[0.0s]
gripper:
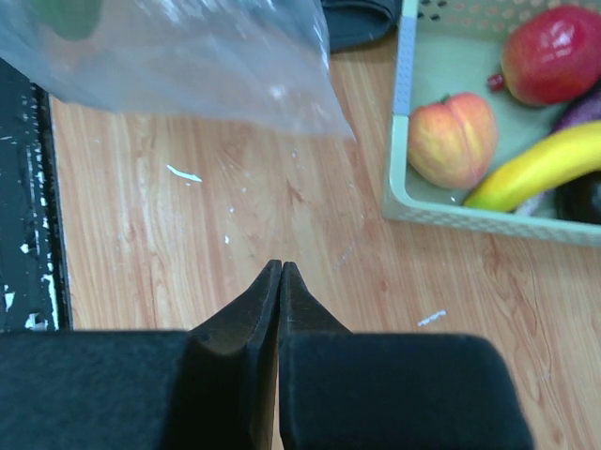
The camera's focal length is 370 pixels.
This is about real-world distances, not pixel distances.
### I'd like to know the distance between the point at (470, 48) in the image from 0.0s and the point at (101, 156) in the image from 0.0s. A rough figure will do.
0.36 m

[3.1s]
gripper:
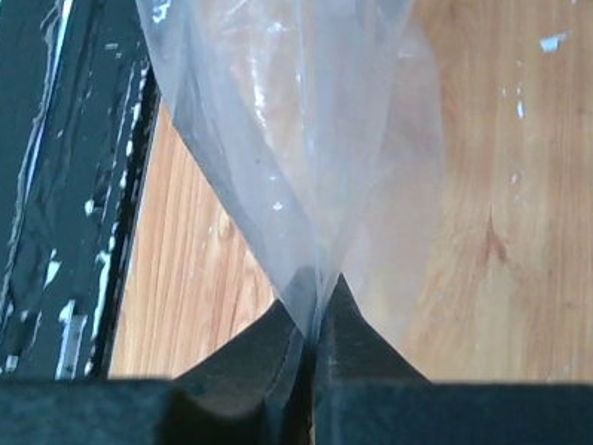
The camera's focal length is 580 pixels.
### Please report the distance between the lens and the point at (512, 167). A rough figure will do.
0.30 m

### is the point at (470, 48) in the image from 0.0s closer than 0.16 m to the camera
no

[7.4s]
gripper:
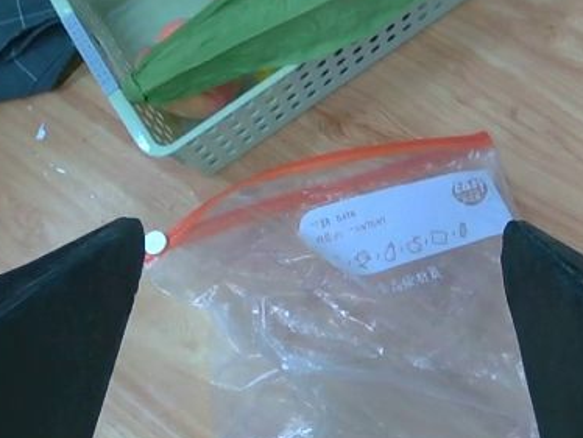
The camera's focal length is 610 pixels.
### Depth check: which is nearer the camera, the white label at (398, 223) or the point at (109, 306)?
the point at (109, 306)

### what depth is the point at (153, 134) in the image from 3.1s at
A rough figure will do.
0.36 m

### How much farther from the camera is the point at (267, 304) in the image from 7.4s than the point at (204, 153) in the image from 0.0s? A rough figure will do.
0.06 m

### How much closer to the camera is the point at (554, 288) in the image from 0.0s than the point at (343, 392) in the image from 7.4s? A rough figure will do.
0.07 m

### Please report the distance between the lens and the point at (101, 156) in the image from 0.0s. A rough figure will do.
0.33 m

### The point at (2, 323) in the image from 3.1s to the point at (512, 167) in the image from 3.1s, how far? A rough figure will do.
0.30 m

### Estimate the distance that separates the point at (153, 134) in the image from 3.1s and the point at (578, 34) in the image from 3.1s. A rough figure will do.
0.25 m

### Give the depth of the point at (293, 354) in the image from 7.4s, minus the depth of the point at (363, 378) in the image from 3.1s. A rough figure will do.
0.31 m

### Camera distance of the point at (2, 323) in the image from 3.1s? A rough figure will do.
0.35 m

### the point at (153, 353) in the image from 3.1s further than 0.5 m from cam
no

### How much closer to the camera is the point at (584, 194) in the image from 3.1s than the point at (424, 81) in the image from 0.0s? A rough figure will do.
0.06 m

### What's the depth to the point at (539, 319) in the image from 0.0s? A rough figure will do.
0.31 m

